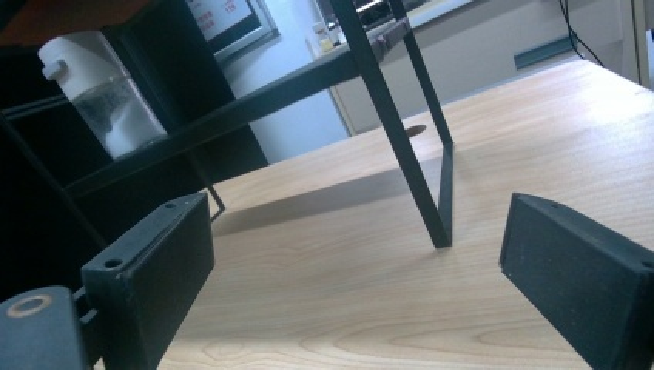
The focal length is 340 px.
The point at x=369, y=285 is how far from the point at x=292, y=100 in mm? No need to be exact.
~145 mm

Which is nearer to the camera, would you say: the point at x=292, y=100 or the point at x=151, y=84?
Should be the point at x=292, y=100.

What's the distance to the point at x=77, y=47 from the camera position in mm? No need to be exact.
That's 310 mm.

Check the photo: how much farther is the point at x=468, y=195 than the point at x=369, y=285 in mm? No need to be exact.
My estimate is 53 mm.

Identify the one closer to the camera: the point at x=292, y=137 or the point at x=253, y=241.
It's the point at x=253, y=241.

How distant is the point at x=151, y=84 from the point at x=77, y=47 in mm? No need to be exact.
The distance is about 1421 mm.

